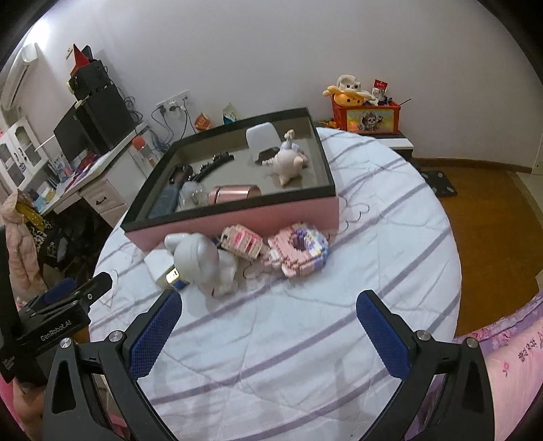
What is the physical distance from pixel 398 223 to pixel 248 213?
16.4cm

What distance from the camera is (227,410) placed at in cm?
12.8

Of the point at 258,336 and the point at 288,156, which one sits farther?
the point at 288,156

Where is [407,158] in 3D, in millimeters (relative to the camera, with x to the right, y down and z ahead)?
(688, -363, 815)

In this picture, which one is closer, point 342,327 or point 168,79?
point 342,327

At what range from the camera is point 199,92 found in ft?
3.134

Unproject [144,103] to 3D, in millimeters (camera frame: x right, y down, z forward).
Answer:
(-781, -819, 969)

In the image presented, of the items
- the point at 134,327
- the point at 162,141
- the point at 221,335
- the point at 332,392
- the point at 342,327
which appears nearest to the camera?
the point at 134,327

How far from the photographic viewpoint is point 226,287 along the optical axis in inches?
7.65

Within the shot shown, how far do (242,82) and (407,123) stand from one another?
3.371ft

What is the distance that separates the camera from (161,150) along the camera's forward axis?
1.206 m

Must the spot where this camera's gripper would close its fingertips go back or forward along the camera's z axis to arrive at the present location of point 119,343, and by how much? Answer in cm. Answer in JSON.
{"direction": "back", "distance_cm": 7.1}

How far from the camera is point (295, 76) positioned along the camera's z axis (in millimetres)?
876

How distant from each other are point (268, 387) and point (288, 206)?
6.50 inches

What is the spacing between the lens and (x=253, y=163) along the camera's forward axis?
336 millimetres

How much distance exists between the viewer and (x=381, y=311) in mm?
82

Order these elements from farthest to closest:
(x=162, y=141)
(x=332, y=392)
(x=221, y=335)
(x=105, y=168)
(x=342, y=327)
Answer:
1. (x=162, y=141)
2. (x=105, y=168)
3. (x=221, y=335)
4. (x=342, y=327)
5. (x=332, y=392)

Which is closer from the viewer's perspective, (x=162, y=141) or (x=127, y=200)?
(x=127, y=200)

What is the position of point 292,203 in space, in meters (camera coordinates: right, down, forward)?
(0.024, -0.028, 0.197)

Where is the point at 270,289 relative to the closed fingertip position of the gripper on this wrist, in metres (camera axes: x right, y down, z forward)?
(0.001, 0.018, 0.067)

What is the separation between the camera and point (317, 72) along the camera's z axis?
84.3cm

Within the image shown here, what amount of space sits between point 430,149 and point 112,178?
199.3 centimetres

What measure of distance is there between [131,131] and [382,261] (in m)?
1.392

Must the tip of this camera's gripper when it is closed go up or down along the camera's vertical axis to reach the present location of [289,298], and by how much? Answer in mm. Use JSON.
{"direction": "down", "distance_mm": 24}

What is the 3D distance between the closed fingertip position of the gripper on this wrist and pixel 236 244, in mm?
72

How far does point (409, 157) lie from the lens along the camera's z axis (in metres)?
0.805

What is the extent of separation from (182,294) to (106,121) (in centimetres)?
119.4
